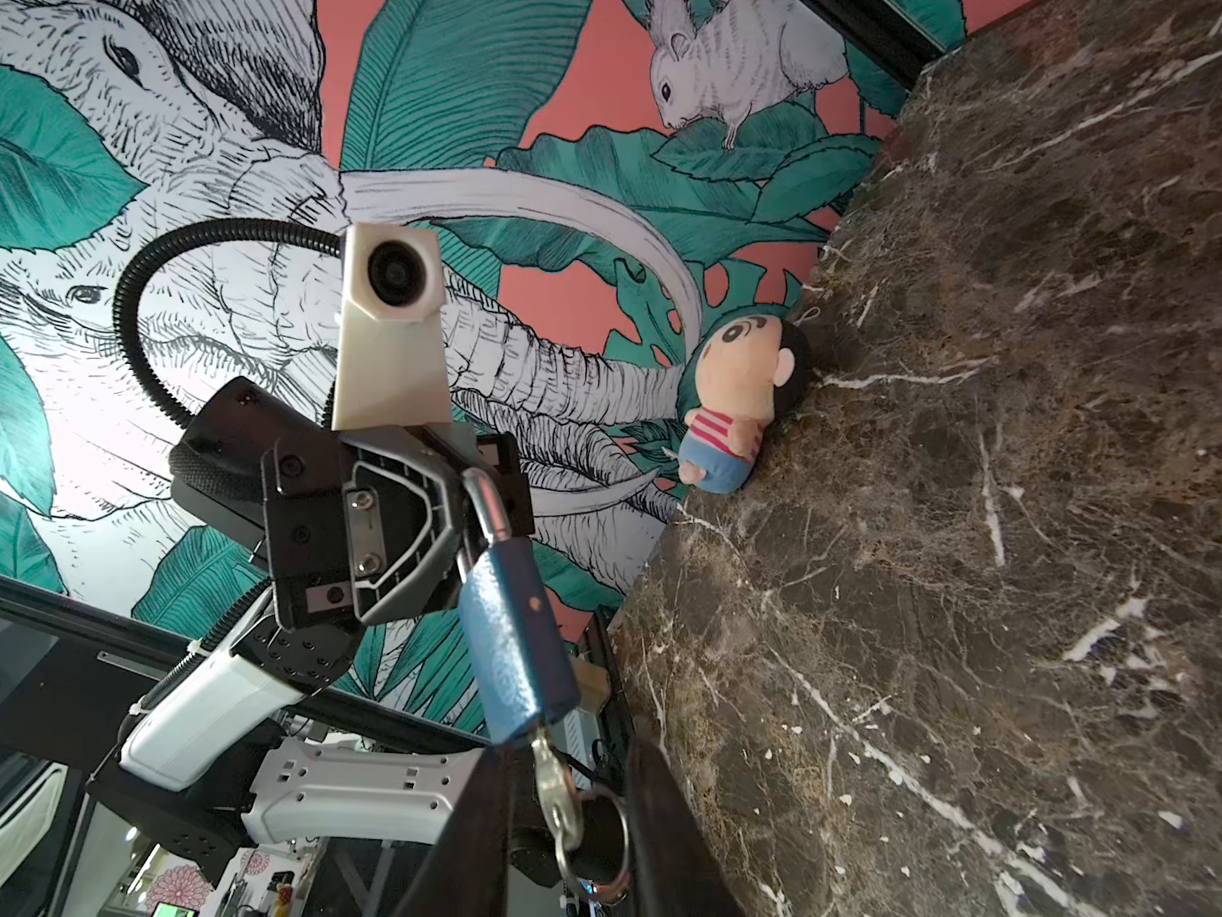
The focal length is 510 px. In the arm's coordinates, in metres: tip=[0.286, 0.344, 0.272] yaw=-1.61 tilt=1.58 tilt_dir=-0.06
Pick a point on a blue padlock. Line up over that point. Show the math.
Blue padlock: at (505, 616)
Going straight down, the gripper lands: below the image
Error right in the image: about 0.008 m
Error up in the image: about 0.020 m
Image right, in the arm's axes = (cos(yaw), sin(yaw)) = (cos(-1.61), sin(-1.61)) = (-0.039, -0.999)
Image up, in the arm's axes = (-sin(yaw), cos(yaw)) = (0.999, -0.039)
Move = error right * image right + error up * image up = 0.008 * (-0.039, -0.999) + 0.020 * (0.999, -0.039) = (0.020, -0.009) m
Target = tip + move = (0.286, 0.344) + (0.020, -0.009) = (0.306, 0.335) m
Length of the move = sqrt(0.020^2 + (-0.009)^2) = 0.022 m
Lined up to begin with (within 0.02 m)? 0.022 >= 0.02, so no
